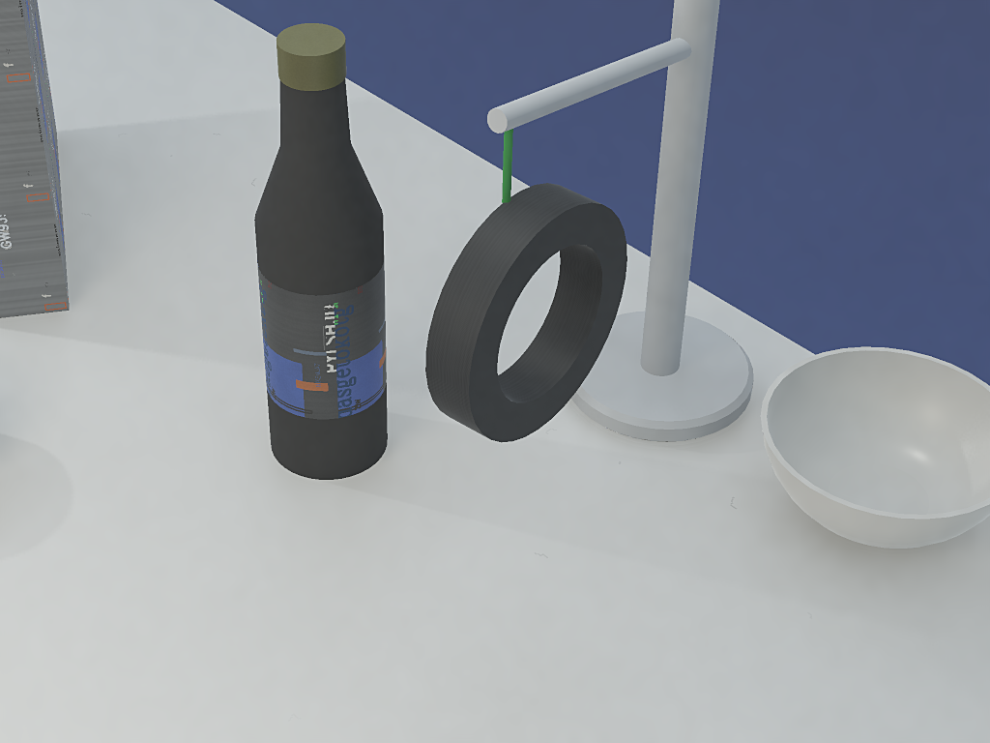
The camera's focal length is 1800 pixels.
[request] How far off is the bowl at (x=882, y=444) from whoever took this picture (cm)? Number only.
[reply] 92.5
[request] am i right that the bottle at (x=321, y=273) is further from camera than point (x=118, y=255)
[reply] no
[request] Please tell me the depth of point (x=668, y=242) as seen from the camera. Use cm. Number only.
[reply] 90.1
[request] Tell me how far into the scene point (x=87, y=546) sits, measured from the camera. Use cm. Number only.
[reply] 86.4
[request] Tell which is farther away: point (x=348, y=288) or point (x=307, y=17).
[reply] point (x=307, y=17)
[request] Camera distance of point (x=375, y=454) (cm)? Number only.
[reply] 91.2
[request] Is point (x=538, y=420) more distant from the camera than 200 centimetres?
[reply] no
